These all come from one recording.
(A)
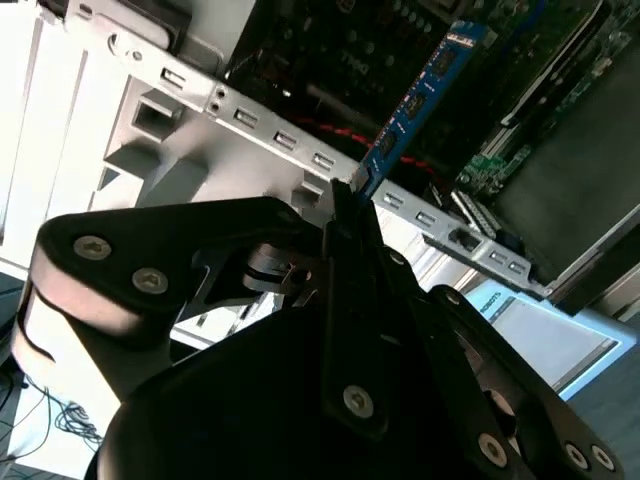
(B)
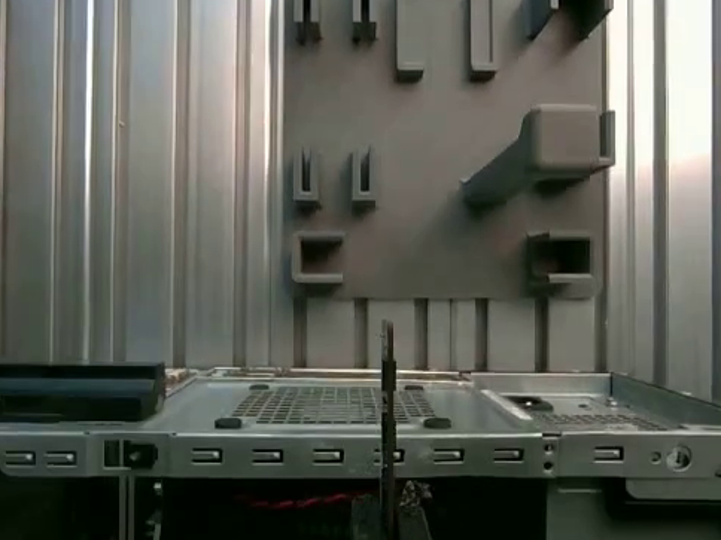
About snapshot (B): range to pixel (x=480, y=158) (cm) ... 38.3
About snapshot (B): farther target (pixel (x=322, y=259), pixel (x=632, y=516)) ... pixel (x=322, y=259)
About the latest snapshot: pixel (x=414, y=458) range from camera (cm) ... 21.4
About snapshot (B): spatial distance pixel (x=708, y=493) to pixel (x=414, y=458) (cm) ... 11.2
